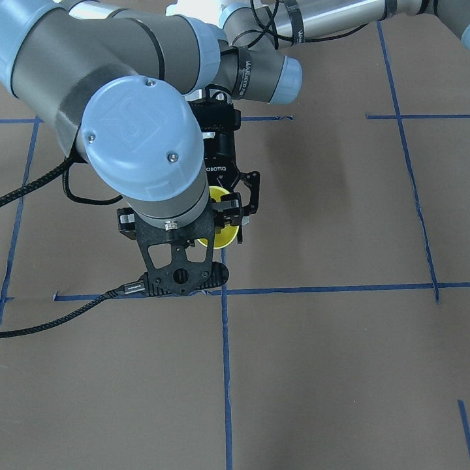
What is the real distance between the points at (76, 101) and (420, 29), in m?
1.07
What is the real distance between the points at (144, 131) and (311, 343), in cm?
60.2
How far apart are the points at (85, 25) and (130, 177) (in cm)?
14.5
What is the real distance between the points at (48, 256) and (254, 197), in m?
0.45
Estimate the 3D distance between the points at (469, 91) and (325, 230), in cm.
52.2
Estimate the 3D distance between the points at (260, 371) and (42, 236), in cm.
48.6
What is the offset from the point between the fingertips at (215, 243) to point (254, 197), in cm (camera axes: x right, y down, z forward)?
5.6, -6.7, 0.2
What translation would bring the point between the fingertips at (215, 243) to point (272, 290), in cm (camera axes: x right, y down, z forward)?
8.9, 9.0, 19.1
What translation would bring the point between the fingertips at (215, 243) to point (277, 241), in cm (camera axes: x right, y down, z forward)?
10.1, -0.2, 23.4
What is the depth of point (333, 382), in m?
0.78
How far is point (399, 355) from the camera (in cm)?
80.5
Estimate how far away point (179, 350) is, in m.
0.79
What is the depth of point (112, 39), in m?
0.35
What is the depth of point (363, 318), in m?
0.83
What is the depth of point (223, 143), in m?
0.65
